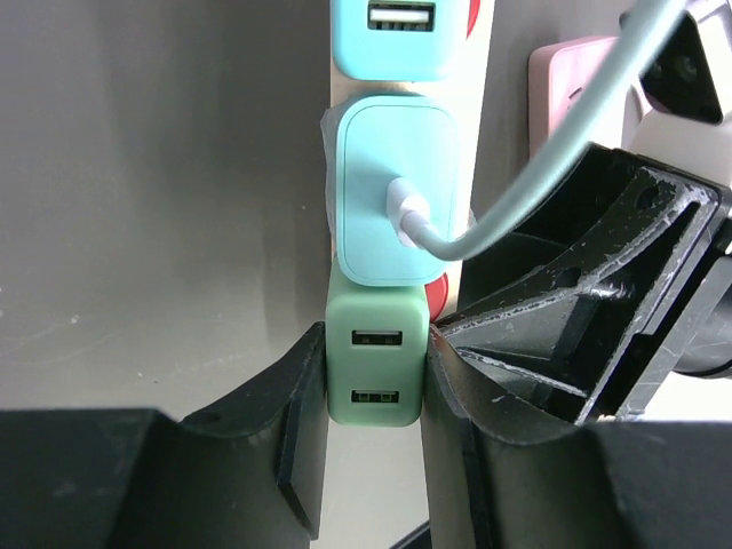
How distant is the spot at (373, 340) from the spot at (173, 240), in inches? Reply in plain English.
About 3.2 inches.
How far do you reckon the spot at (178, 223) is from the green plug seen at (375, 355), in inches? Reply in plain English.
It's about 3.3 inches.
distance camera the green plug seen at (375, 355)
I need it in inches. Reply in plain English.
It's roughly 4.5 inches from the lens.
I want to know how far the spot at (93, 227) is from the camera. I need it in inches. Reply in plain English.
Approximately 5.2 inches.
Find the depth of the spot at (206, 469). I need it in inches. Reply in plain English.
1.9 inches from the camera.
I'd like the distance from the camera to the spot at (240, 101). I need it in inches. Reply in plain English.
That's 5.9 inches.
